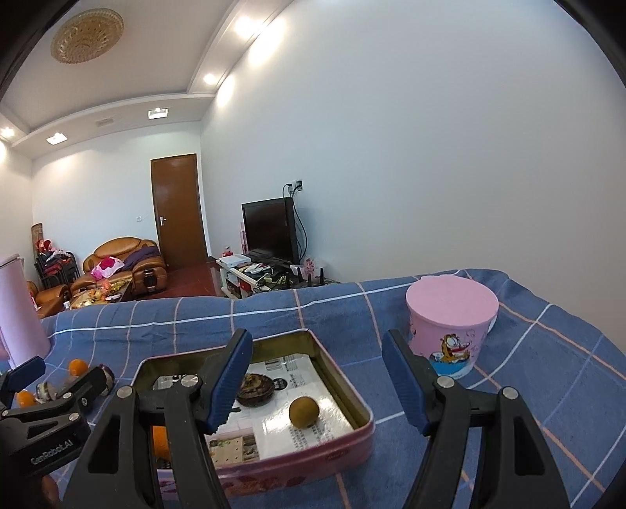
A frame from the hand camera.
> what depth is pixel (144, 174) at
about 3.18 meters
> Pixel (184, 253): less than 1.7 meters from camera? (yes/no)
no
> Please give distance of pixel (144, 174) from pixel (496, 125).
about 4.62 meters
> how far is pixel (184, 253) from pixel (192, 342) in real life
about 4.25 meters
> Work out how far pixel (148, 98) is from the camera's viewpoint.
about 2.16 meters
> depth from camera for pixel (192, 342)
about 0.28 meters
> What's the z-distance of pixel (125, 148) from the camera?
about 2.82 meters
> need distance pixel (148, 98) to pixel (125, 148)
about 1.18 meters
